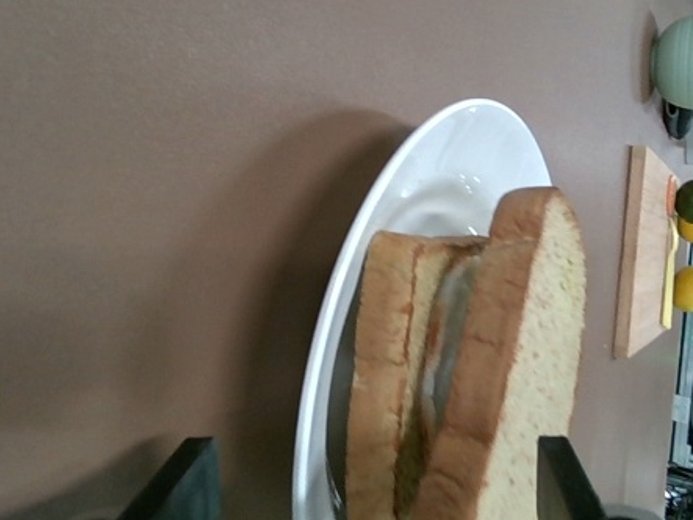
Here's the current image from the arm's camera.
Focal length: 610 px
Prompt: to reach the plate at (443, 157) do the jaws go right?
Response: Yes

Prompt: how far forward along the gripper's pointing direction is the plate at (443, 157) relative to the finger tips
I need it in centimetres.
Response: Still 7.2 centimetres.

